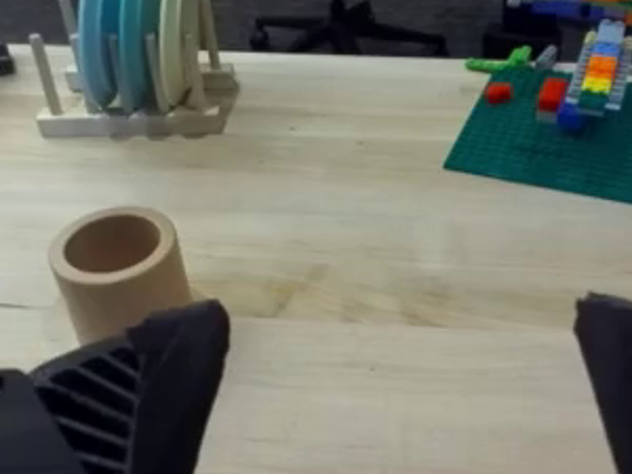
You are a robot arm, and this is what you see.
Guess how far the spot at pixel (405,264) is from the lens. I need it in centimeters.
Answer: roughly 43.6 cm
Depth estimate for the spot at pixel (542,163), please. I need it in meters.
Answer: roughly 0.505 m
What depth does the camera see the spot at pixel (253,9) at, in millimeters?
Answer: roughly 2881 mm
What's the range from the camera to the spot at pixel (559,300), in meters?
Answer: roughly 0.405 m
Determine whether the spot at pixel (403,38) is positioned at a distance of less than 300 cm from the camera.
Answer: yes
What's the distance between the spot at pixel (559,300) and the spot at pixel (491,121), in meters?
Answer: roughly 0.185 m
